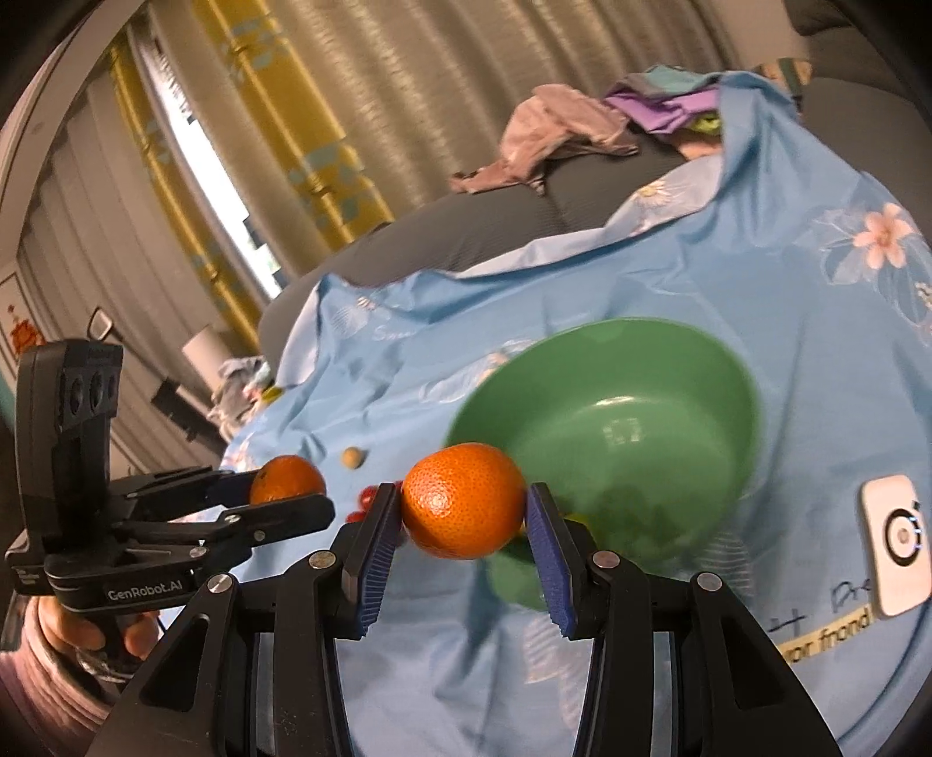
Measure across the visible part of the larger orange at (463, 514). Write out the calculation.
True span: about 3.9 cm
Edge pixels: (463, 443), (463, 559)
Span in the image = 559 - 443 = 116 px
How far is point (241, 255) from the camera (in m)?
1.006
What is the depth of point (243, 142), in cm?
81.0
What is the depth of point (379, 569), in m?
0.084
